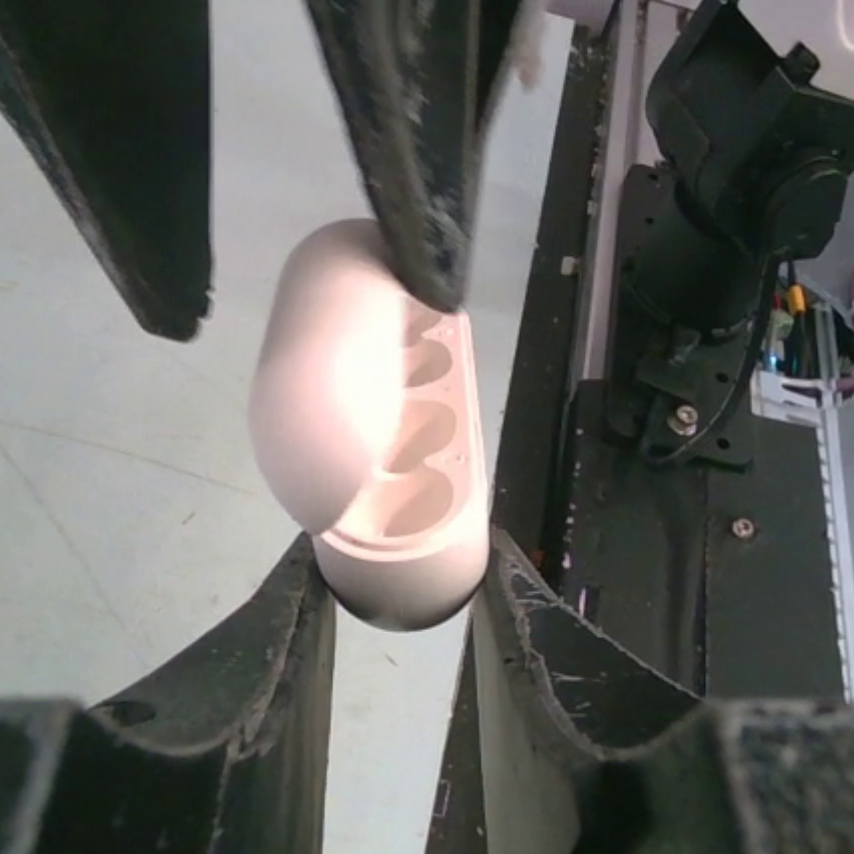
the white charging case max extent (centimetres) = 6.0
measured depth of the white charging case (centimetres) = 10.7
